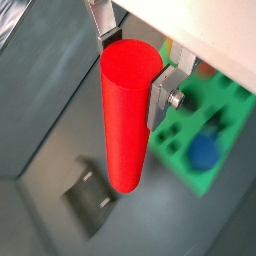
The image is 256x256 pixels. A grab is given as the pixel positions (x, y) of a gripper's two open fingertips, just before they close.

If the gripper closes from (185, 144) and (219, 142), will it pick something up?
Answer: Yes

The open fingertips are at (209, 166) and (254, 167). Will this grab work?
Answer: No

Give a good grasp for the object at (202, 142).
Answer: [[190, 130], [215, 175]]

